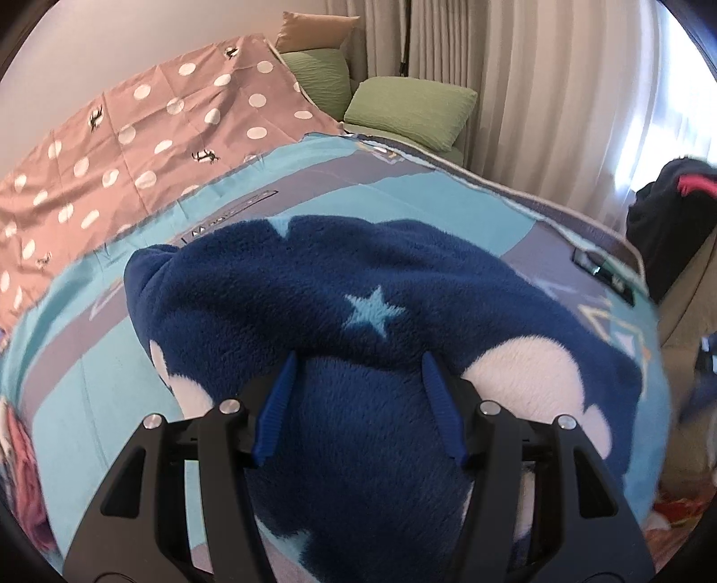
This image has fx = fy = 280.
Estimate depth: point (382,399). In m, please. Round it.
0.10 meters.
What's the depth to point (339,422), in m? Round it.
0.09 meters.
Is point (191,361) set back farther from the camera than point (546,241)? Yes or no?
No.
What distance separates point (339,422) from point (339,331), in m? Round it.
0.04 meters.
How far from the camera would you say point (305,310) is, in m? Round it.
0.12 meters.
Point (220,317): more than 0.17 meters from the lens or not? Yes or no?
No.
